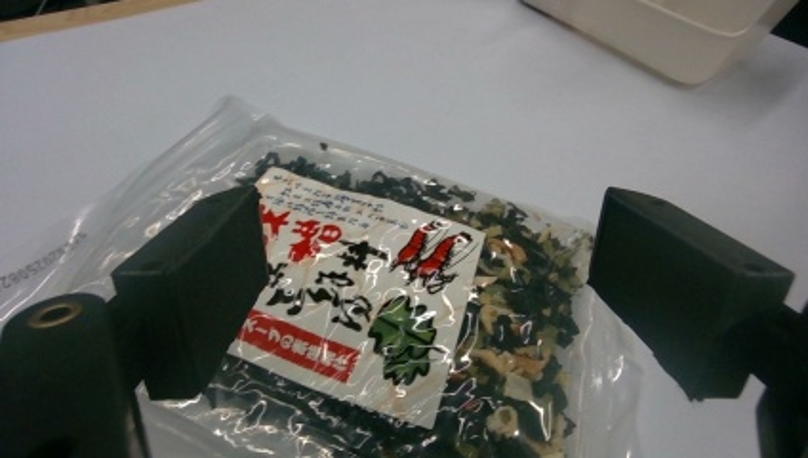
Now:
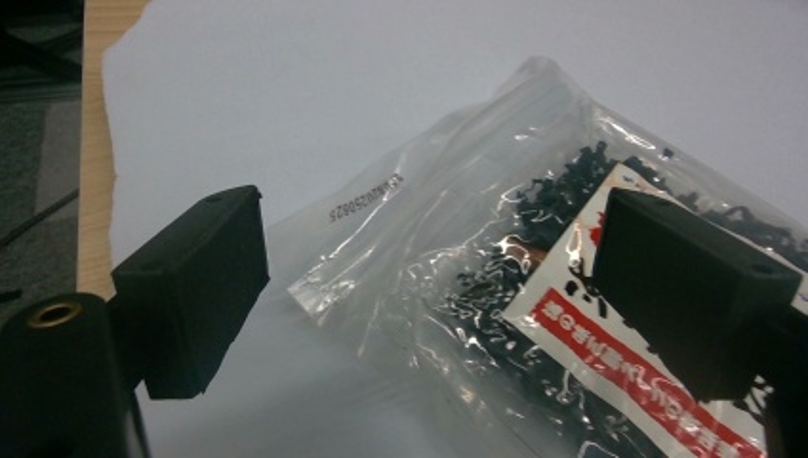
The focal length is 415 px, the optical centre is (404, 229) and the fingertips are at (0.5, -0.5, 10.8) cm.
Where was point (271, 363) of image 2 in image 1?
out of view
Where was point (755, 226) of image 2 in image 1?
[387, 184]
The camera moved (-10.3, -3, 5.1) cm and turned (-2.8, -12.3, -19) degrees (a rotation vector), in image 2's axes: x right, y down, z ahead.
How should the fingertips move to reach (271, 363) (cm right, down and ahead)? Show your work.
Same point in image 1: out of view, so can't triangulate
Depth by eye ≈ 13.1 cm
Right of the camera = (x - centre x) · depth / focal length = (271 - 404) · 13.1 / 415 = -4.2 cm
Down from the camera = (y - centre y) · depth / focal length = (363 - 229) · 13.1 / 415 = 4.2 cm
From the fingertips = (right, down, depth) - fingertips = (-4.2, 4.2, 13.1) - (0.5, -0.5, 10.8) = (-4.7, 4.7, 2.3) cm
Between the fingers? no
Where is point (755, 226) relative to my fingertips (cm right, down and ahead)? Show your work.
Same point in image 1: (387, 184)
Lens distortion: small
Without the rotation = (387, 184) rotated by (2.8, 12.3, 19) degrees = (495, 174)
Shift in x = 495 - 755 = -260 px
Pixels from centre = 495 - 404 = 91 px
Depth = (focal length · move right - pixels from centre · move ahead) / shift = (415 · (-10.3) - 91 · 5.1) / (-260) = (-4274.5 - 464.1) / (-260) = -4738.6 / (-260) = 18.2 cm
Right of the camera ≈ 15.6 cm
Down from the camera ≈ -0.2 cm
From the fingertips = (right, down, depth) - fingertips = (15.6, -0.2, 18.2) - (0.5, -0.5, 10.8) = (15.1, 0.3, 7.4) cm
Between the fingers? no
